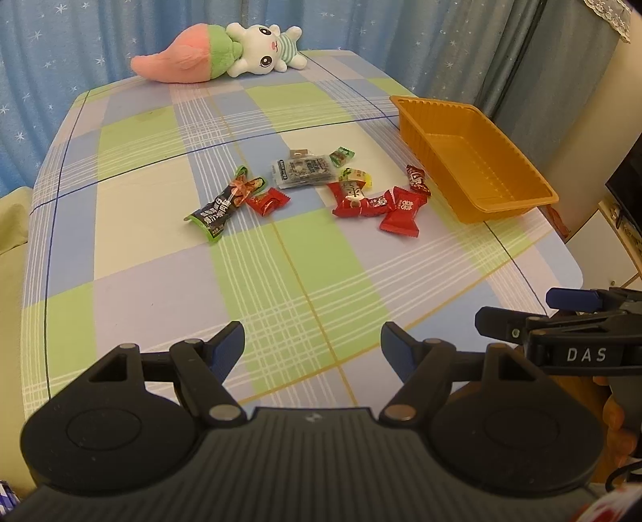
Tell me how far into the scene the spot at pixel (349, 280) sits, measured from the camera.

314 millimetres

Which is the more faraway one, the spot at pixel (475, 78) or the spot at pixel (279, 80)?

The spot at pixel (475, 78)

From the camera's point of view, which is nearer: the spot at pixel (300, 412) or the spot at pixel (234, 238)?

The spot at pixel (300, 412)

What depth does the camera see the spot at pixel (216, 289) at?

291 millimetres

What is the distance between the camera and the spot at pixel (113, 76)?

571 millimetres

